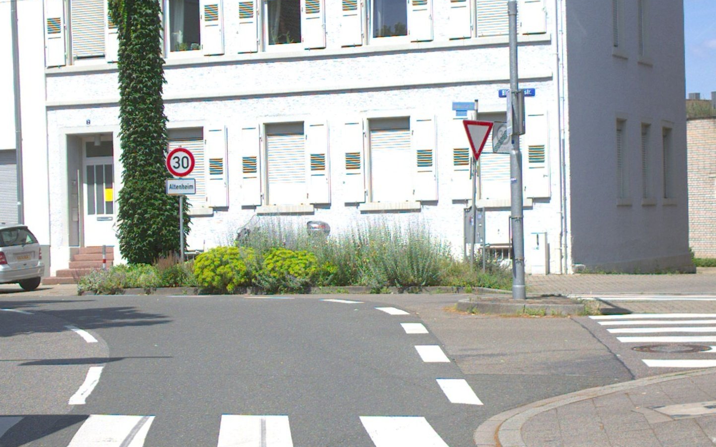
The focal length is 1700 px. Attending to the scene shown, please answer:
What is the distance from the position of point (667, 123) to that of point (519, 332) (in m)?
25.4

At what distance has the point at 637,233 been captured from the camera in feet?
133

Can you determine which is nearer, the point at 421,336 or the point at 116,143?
the point at 421,336

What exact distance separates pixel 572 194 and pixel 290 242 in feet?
24.6

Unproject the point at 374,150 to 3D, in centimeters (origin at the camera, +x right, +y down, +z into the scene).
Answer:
(36, -164, 3839)

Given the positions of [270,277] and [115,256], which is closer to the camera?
[270,277]

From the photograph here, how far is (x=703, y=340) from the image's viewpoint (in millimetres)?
17720

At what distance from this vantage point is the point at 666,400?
1344 centimetres

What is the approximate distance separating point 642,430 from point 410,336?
7226mm

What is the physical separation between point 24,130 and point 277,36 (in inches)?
281

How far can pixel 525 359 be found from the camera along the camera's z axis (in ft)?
53.6

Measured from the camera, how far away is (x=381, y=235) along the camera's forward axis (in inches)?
1284

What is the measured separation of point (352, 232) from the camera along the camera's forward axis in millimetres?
38677

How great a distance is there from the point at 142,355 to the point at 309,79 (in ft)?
73.6

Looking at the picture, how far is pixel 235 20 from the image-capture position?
3962cm

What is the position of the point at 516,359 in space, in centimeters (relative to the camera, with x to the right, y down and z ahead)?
(151, 130, 1631)

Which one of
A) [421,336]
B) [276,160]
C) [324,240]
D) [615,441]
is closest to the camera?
[615,441]

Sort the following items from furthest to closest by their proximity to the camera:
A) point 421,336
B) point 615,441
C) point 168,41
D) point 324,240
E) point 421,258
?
point 168,41, point 324,240, point 421,258, point 421,336, point 615,441

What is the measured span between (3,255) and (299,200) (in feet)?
22.4

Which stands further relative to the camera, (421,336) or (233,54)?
(233,54)

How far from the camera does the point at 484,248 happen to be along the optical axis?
3748 centimetres

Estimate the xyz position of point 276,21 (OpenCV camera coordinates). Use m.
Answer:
(-1.88, -4.63, 39.34)

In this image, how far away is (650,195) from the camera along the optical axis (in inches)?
1637
